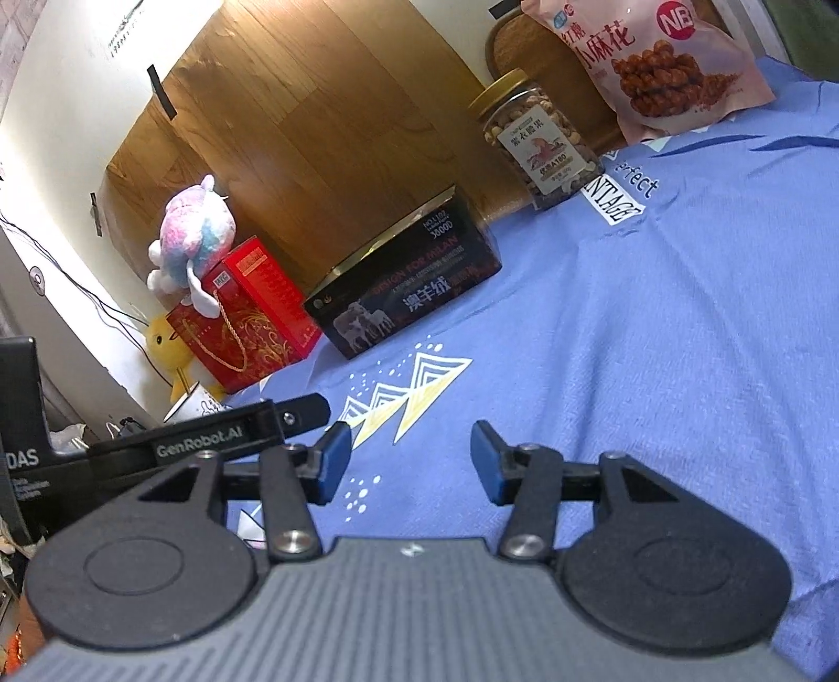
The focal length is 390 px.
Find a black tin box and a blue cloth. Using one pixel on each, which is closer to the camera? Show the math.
Black tin box: at (438, 252), depth: about 35.8 cm
Blue cloth: at (677, 337), depth: about 15.7 cm
Depths: 15.7 < 35.8
Answer: blue cloth
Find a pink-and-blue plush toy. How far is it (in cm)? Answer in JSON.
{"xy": [199, 226], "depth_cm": 48.7}
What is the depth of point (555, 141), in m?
0.362
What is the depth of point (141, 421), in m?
0.748
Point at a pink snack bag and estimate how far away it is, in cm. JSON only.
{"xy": [671, 74], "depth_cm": 25.5}
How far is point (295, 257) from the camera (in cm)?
62.1
